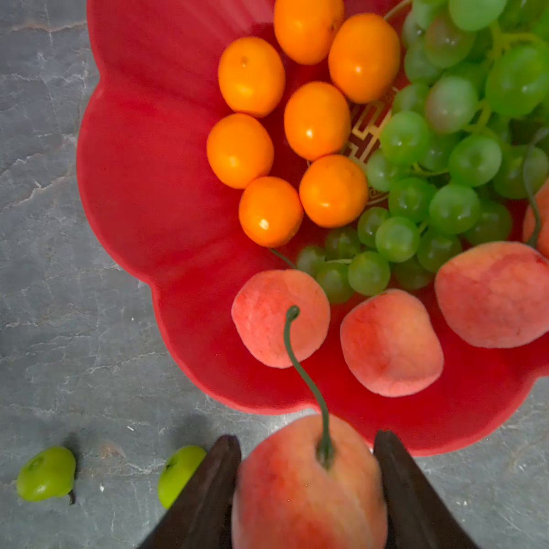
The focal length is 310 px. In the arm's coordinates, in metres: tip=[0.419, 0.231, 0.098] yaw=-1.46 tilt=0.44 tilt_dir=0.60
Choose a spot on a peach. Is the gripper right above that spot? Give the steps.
Peach: pixel (304, 495)
Going straight down, the gripper lands at: (301, 449)
Gap right in the picture ≈ 0.006 m
Gap up in the picture ≈ 0.004 m
Picture right, in the arm's axes = (cos(yaw), sin(yaw)) = (cos(-1.46), sin(-1.46)) = (0.111, -0.994)
Picture up, in the arm's axes = (-sin(yaw), cos(yaw)) = (0.994, 0.111)
Move = gap right × picture right + gap up × picture up = 0.006 × (0.111, -0.994) + 0.004 × (0.994, 0.111) = (0.005, -0.006) m
Goal = tip + move = (0.419, 0.231) + (0.005, -0.006) = (0.424, 0.225) m
Length of the move = √(0.005² + (-0.006)²) = 0.008 m
Lined up (within 0.02 m)? 0.008 < 0.02, so yes
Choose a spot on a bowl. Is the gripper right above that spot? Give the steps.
Bowl: pixel (142, 200)
Going straight down, the gripper lands at: (301, 449)
Gap right in the picture ≈ -0.089 m
Gap up in the picture ≈ 0.079 m
Picture right, in the arm's axes = (cos(yaw), sin(yaw)) = (cos(-1.46), sin(-1.46)) = (0.111, -0.994)
Picture up, in the arm's axes = (-sin(yaw), cos(yaw)) = (0.994, 0.111)
Move = gap right × picture right + gap up × picture up = -0.089 × (0.111, -0.994) + 0.079 × (0.994, 0.111) = (0.069, 0.097) m
Goal = tip + move = (0.419, 0.231) + (0.069, 0.097) = (0.488, 0.328) m
Length of the move = √(0.069² + 0.097²) = 0.119 m
Lined up (within 0.02 m)? 0.119 ≥ 0.02, so no
